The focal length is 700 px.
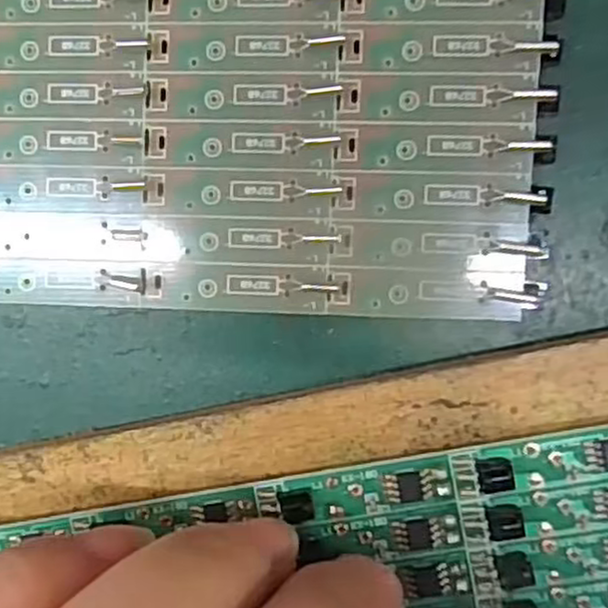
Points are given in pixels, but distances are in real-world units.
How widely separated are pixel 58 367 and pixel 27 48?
0.186 ft

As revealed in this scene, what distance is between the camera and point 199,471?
12.3 cm

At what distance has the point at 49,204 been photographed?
11.6 cm

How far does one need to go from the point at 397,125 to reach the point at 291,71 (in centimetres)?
2.0

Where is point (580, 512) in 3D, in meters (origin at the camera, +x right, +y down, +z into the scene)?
(0.043, 0.033, 0.124)

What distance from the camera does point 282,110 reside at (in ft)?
0.392

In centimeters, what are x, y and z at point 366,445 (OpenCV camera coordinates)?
(1.0, 2.4, 12.5)

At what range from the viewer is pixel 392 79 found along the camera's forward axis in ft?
0.397

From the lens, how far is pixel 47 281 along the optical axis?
4.63 inches

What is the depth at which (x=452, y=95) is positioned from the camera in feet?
0.400

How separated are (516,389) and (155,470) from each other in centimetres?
6.3

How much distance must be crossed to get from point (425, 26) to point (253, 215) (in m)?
0.041

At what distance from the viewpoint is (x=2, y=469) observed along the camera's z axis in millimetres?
118

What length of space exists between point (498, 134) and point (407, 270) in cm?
2.6

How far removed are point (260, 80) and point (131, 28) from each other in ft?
0.077

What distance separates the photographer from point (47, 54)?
0.114 metres

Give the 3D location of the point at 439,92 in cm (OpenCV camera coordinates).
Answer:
(2.1, -3.5, 12.2)

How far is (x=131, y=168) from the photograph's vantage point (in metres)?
0.117
